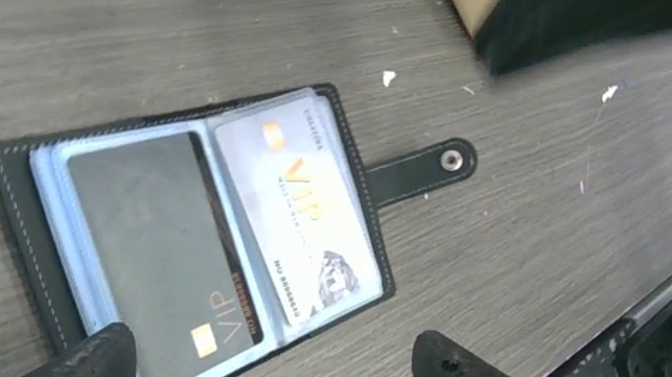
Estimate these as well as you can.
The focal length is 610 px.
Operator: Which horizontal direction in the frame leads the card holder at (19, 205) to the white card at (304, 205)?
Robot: right
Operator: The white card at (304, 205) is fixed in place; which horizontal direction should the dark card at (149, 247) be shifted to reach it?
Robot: right
